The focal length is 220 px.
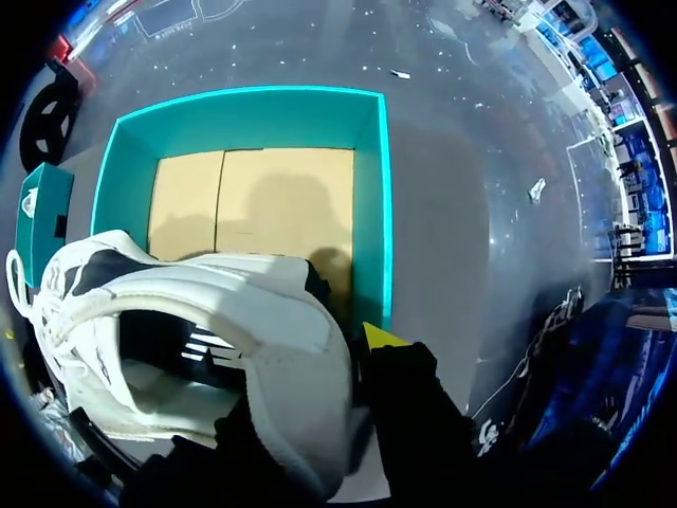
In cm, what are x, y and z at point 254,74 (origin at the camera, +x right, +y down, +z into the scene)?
(-17.6, -33.4, 32.4)

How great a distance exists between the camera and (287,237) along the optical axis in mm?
318

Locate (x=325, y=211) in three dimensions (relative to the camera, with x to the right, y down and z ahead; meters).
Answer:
(-0.027, -0.048, 0.328)

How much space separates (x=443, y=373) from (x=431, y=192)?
343 mm

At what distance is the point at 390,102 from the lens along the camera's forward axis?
36.4 cm

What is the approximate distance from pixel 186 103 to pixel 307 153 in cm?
20.0

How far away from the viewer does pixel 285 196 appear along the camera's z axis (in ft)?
1.051

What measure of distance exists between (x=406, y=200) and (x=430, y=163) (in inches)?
3.58

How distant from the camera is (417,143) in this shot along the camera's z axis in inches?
14.39

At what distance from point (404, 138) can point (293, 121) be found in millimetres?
208

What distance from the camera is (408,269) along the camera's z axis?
350 mm

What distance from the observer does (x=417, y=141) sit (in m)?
0.366

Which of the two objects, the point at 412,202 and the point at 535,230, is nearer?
the point at 412,202

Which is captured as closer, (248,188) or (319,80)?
(248,188)

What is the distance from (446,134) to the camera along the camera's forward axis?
378 mm

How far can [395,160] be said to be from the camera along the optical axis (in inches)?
14.04

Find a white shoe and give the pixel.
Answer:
(213,339)

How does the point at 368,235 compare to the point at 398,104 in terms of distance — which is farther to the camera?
the point at 398,104
